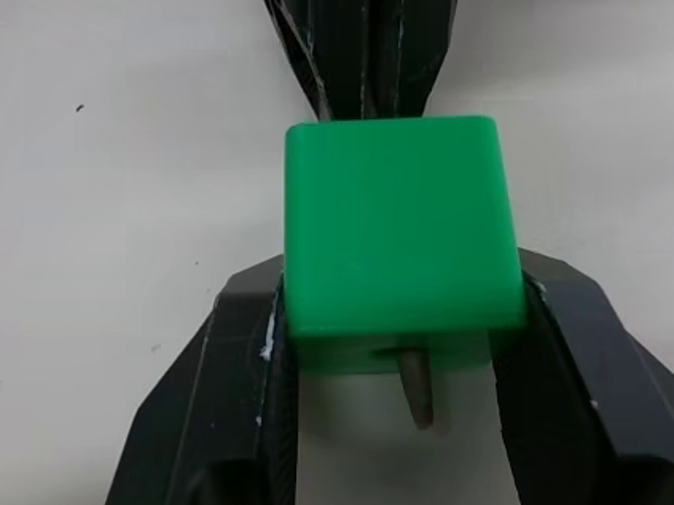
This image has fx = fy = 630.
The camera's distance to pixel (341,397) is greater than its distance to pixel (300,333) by 1 in.
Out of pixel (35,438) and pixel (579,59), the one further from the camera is pixel (579,59).
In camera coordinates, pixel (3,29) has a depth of 5 in.
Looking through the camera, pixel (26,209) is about 4 in away.
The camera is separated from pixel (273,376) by 3 in.
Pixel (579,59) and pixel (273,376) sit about 4 in from each other.
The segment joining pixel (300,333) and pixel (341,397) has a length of 1 in.
